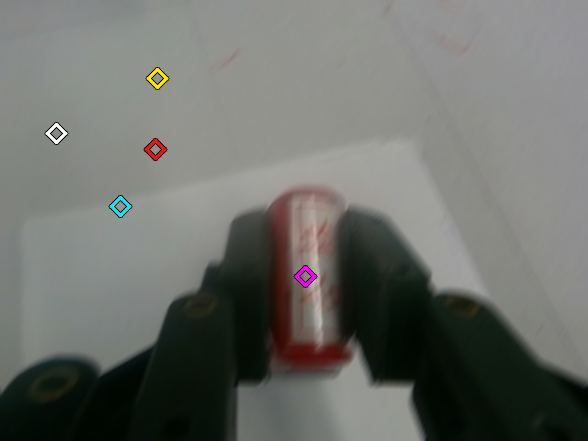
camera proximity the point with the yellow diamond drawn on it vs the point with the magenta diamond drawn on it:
the point with the magenta diamond drawn on it
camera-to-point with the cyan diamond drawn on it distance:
146 mm
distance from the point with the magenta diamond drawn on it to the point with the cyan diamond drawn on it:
89 mm
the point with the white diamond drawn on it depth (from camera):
156 mm
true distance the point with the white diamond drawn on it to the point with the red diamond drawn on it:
41 mm
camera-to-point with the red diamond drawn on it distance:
158 mm
